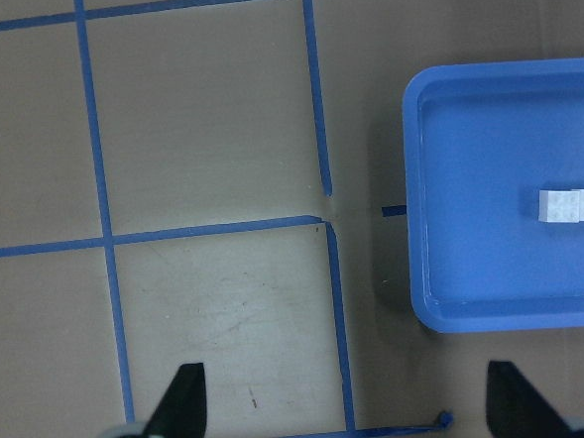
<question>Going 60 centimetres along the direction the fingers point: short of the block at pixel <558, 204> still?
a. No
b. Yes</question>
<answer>a</answer>
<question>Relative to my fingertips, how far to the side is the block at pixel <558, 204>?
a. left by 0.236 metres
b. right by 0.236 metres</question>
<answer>b</answer>
